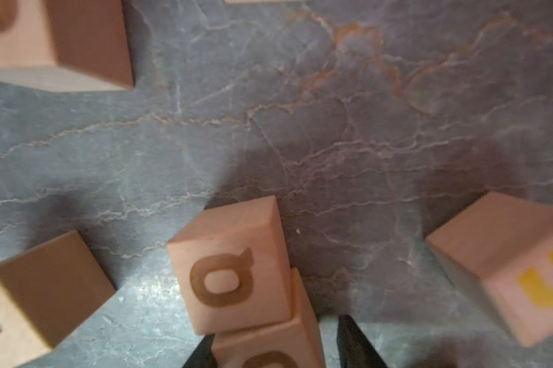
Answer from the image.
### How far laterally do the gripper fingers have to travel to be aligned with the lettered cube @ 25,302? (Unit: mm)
79 mm to the left

